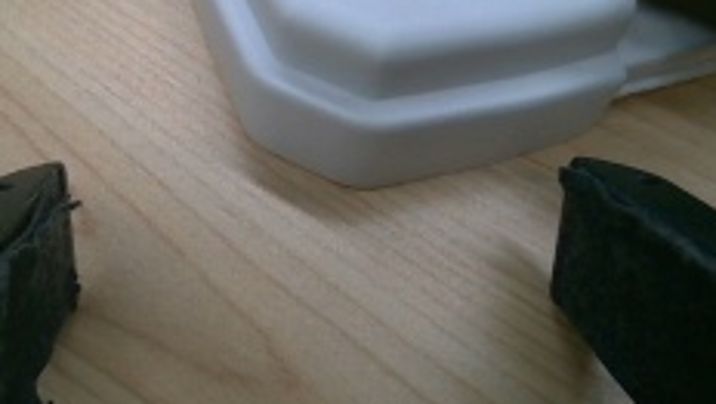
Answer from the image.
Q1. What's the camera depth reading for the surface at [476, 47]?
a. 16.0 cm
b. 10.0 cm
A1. b

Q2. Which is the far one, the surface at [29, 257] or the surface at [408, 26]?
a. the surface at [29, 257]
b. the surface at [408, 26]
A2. b

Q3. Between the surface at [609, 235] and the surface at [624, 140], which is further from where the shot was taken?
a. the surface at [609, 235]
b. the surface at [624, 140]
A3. b

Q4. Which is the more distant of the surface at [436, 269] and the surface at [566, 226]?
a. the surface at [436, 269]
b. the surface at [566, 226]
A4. a

